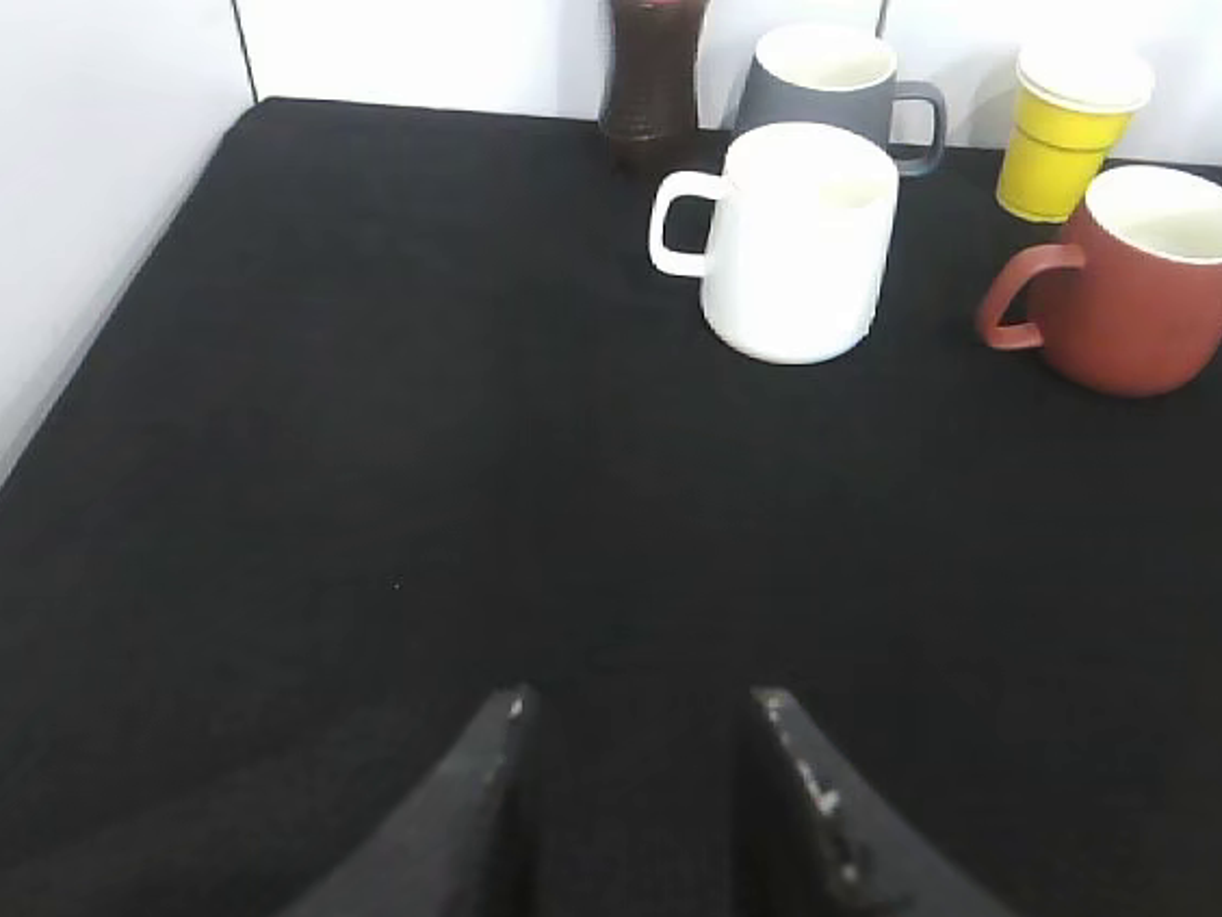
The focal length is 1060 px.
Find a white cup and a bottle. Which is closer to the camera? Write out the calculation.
White cup: at (791, 269), depth ≈ 47.5 cm
Bottle: at (646, 120), depth ≈ 59.9 cm
Comparison: 47.5 < 59.9
Closer to the camera: white cup
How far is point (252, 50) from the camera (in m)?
0.650
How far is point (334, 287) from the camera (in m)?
0.534
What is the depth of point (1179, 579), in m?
0.422
